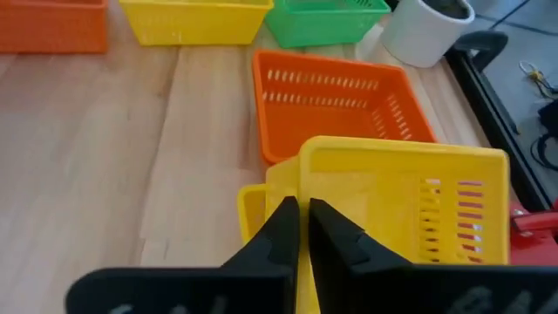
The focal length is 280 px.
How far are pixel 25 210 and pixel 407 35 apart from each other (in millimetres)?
447

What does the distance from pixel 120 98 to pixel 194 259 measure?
0.543 feet

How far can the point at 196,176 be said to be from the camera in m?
0.24

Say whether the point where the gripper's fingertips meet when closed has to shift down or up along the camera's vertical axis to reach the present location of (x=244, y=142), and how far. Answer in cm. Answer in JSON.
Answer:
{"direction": "up", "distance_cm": 3.5}

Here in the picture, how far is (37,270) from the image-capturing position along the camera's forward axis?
7.12 inches

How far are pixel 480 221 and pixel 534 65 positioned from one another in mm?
2935

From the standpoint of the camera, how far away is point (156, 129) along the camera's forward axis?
10.05 inches

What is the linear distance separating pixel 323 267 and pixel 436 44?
0.41 m

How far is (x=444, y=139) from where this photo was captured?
0.34m

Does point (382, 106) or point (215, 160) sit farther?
point (382, 106)

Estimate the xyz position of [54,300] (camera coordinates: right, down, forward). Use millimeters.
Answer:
(-139, 87, 175)

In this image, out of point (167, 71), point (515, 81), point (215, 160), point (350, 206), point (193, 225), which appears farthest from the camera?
point (515, 81)

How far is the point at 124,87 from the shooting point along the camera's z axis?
0.889ft

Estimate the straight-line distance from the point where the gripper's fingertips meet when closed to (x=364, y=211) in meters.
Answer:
0.06

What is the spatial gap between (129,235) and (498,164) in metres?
0.23

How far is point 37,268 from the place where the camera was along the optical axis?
181 mm

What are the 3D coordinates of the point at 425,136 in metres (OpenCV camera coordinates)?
(0.128, -0.020, 0.246)

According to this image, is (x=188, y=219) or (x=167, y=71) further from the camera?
(x=167, y=71)

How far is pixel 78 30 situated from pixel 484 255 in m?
0.35

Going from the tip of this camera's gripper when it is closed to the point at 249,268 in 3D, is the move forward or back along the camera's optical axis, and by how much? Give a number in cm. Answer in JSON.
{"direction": "back", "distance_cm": 5.1}

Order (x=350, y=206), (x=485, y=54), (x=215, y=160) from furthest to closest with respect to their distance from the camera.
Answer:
(x=485, y=54) → (x=215, y=160) → (x=350, y=206)

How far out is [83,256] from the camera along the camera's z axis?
0.626ft

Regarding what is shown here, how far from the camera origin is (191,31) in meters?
0.30

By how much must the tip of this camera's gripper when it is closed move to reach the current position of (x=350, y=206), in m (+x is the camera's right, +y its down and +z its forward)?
(0.028, 0.006, 0.042)

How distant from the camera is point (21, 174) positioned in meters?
0.21

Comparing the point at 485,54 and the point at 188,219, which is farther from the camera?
the point at 485,54

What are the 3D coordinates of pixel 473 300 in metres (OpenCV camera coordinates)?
(0.026, 0.018, 0.037)
